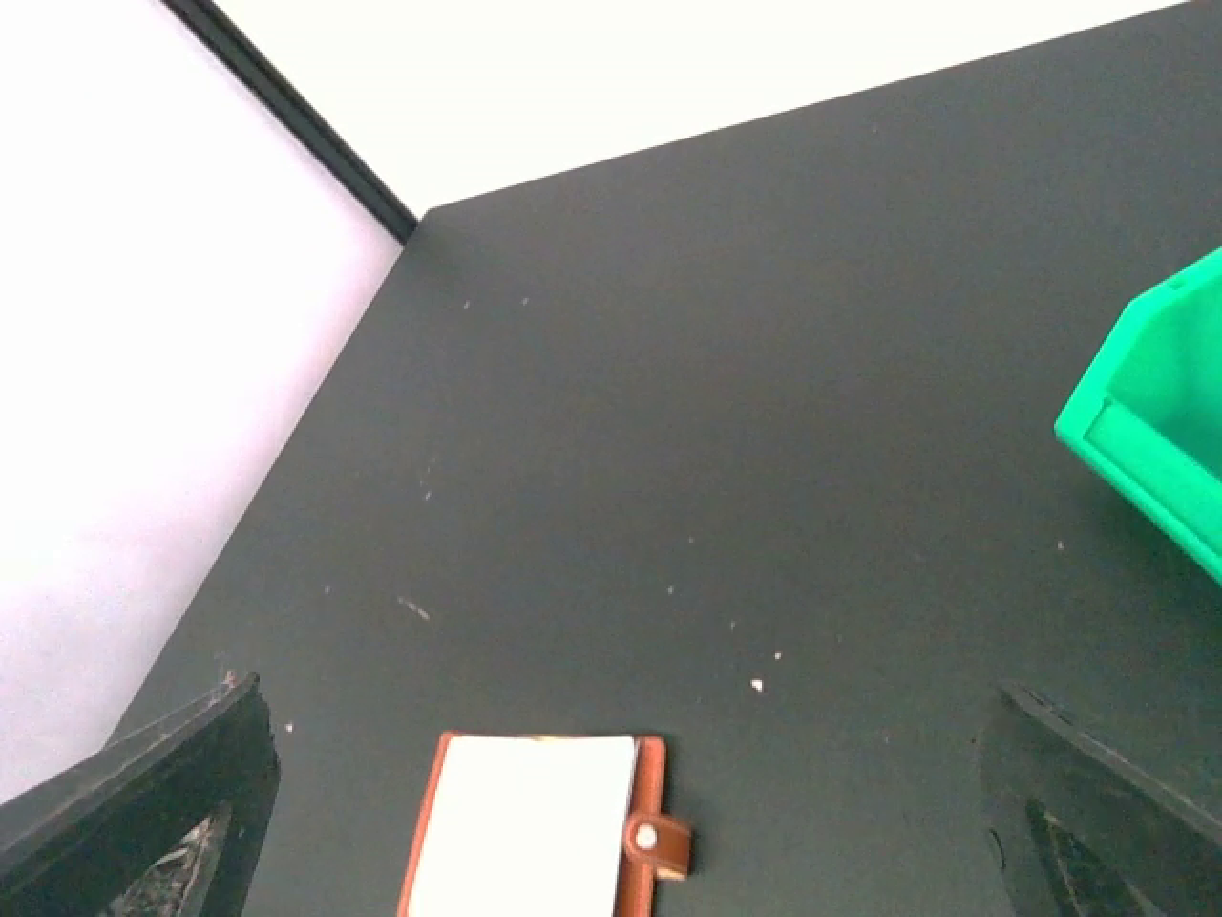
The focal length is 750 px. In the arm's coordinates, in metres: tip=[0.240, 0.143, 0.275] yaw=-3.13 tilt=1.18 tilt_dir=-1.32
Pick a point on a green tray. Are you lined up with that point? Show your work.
Green tray: at (1142, 411)
Spot straight below the gripper: below the image
Error right in the image ≈ 0.123 m
Error up in the image ≈ 0.185 m
Image right, in the arm's axes = (cos(yaw), sin(yaw)) = (cos(-3.13), sin(-3.13)) = (-1.000, -0.012)
Image up, in the arm's axes = (-sin(yaw), cos(yaw)) = (0.012, -1.000)
Move = error right × image right + error up × image up = 0.123 × (-1.000, -0.012) + 0.185 × (0.012, -1.000) = (-0.121, -0.186) m
Goal = tip + move = (0.240, 0.143) + (-0.121, -0.186) = (0.119, -0.043) m
Distance to move = √((-0.121)² + (-0.186)²) = 0.222 m
Lined up (within 0.02 m)? 0.222 ≥ 0.02, so no
